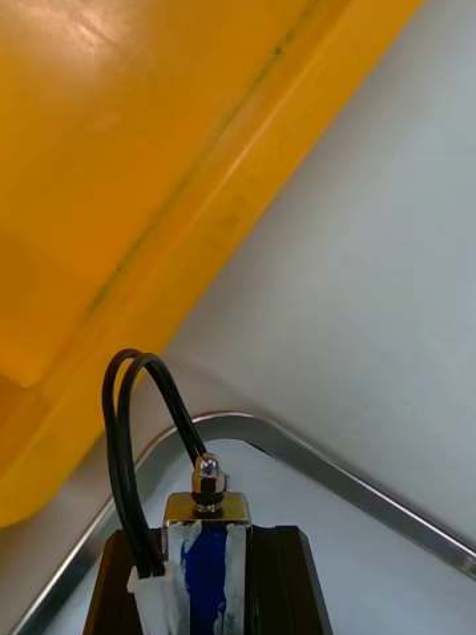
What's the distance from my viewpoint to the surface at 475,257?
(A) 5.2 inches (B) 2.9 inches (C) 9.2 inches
(C)

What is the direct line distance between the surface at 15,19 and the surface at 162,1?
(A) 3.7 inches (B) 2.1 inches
(B)

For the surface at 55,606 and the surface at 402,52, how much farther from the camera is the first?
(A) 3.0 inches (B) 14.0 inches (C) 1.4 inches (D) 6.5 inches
(C)

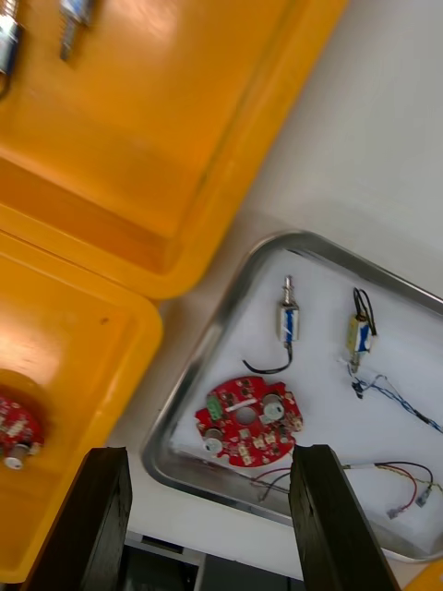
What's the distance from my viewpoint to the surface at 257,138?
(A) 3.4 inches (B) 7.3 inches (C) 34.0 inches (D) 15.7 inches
(B)

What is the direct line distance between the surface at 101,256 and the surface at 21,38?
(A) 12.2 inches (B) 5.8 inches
(B)

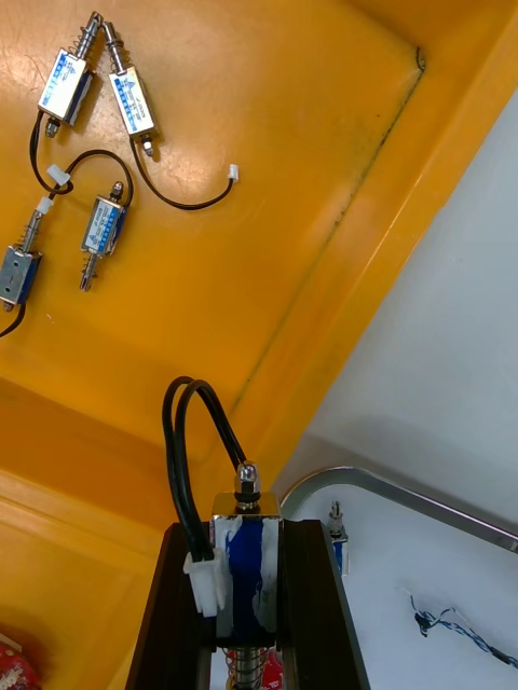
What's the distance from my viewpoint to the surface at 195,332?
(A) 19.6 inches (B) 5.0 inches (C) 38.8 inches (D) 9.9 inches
(D)

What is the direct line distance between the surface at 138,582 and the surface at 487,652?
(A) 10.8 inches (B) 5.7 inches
(A)

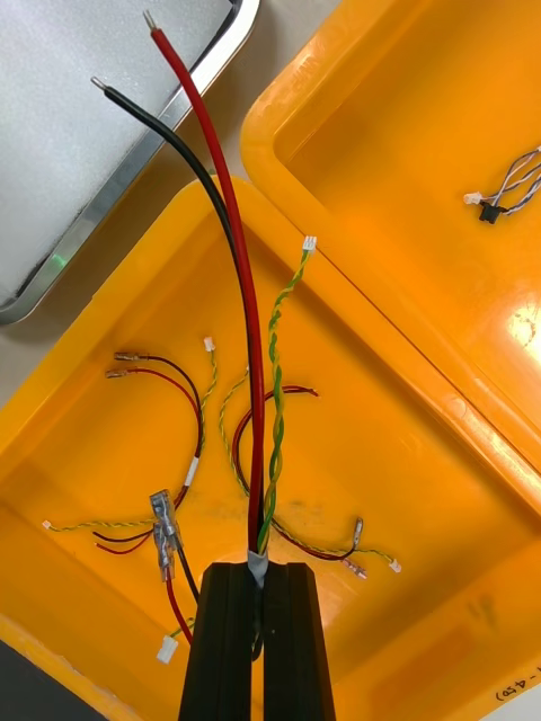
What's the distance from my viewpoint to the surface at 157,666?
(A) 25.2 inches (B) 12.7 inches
(B)

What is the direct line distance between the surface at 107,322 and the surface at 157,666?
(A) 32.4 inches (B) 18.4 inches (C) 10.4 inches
(C)

